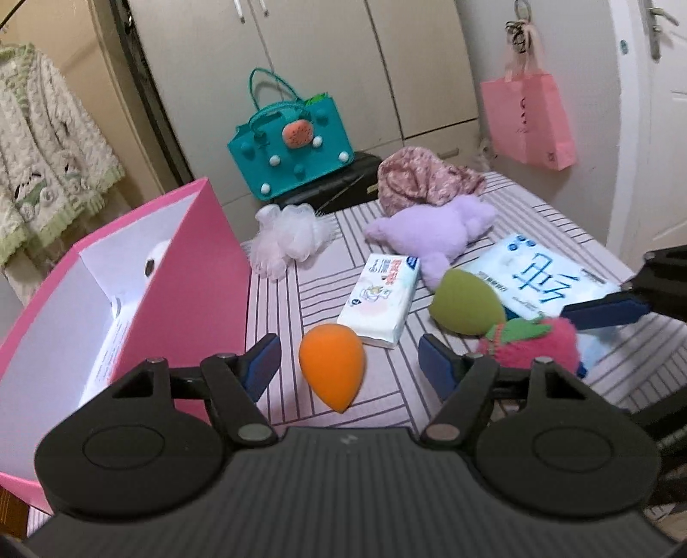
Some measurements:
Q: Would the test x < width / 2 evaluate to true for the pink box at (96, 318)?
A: yes
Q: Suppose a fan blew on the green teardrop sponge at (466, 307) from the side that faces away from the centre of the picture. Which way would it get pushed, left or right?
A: left
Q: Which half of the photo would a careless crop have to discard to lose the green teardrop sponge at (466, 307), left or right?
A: right
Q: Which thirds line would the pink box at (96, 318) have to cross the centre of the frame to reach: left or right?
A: right
